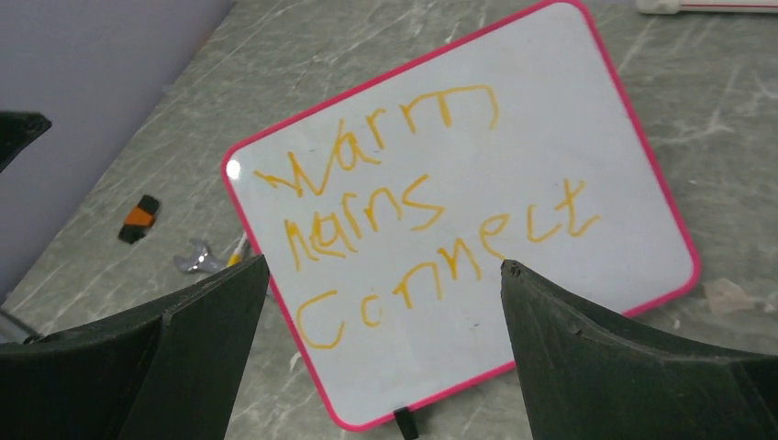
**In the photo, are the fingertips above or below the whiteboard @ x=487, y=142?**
In the photo, the fingertips are below the whiteboard @ x=487, y=142.

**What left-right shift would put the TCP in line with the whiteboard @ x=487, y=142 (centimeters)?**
8.4 centimeters to the right.

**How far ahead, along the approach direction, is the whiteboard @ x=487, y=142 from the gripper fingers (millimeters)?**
Estimated 190 millimeters.

